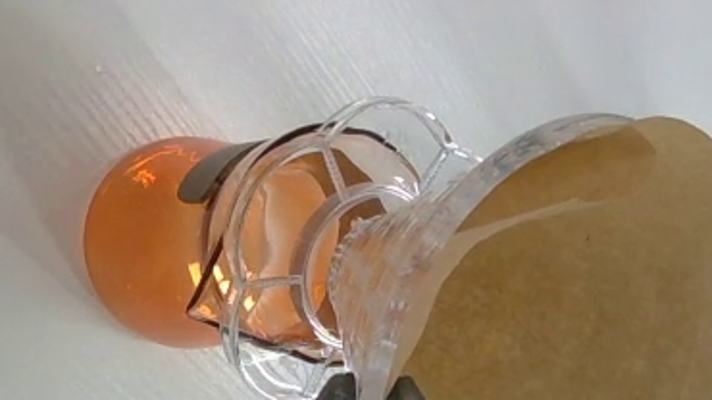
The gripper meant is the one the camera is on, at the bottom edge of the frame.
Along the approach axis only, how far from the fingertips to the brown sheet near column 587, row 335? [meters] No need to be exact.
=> Roughly 0.04m.
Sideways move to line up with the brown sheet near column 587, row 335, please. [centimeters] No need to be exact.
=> Best guess: 6cm to the right.
